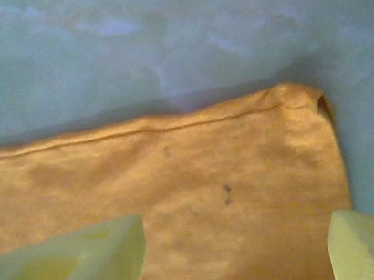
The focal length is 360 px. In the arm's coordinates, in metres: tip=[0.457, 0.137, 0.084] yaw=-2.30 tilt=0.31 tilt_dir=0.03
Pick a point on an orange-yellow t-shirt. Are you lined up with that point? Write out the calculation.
Orange-yellow t-shirt: at (210, 181)
Where the gripper would land: (268, 140)
Offset right in the picture ~ -0.027 m
Offset up in the picture ~ -0.022 m
Picture right, in the arm's axes = (cos(yaw), sin(yaw)) = (cos(-2.30), sin(-2.30)) = (-0.666, -0.746)
Picture up, in the arm's axes = (-sin(yaw), cos(yaw)) = (0.746, -0.666)
Move = offset right * picture right + offset up * picture up = -0.027 * (-0.666, -0.746) + (-0.022) * (0.746, -0.666) = (0.002, 0.035) m
New position = tip + move = (0.457, 0.137) + (0.002, 0.035) = (0.459, 0.172) m
Distance to move = sqrt(0.002**2 + 0.035**2) = 0.035 m
Lined up (within 0.02 m)? 0.035 >= 0.02, so no
